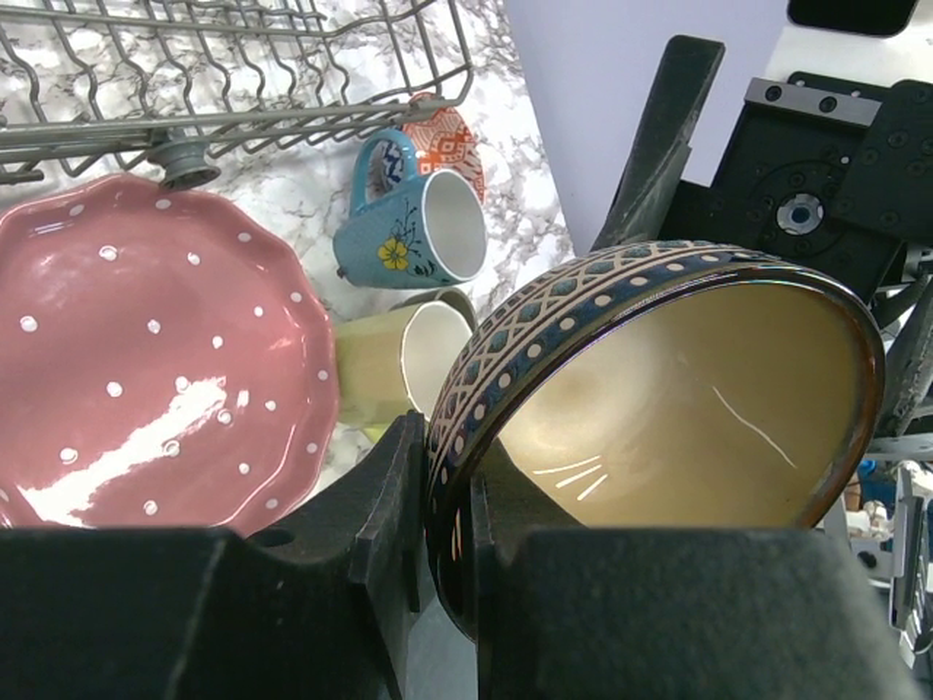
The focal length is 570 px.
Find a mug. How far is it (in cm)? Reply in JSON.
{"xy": [416, 236], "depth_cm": 39.0}
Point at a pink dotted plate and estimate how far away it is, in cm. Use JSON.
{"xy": [169, 394], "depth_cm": 28.7}
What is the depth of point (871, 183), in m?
0.207
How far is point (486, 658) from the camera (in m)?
0.063
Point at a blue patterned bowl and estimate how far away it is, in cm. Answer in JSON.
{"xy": [675, 382], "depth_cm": 16.6}
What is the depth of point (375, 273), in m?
0.432
